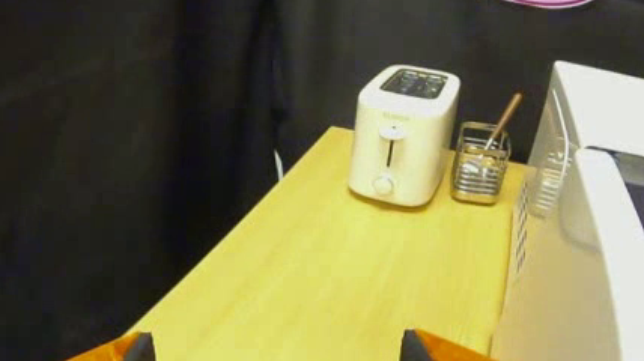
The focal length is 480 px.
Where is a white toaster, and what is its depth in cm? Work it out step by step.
Location: (404, 133)
Opposite edges: (354, 127), (447, 144)
Apparent size = √((447 - 354)² + (144 - 127)²) = 95 px
Real size ≈ 12.6 cm
Depth = focal length × real size / apparent size = 480 × 12.6 / 95 = 63.7 cm
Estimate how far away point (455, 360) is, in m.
0.115
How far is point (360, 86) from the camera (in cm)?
84.3
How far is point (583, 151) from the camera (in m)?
0.300
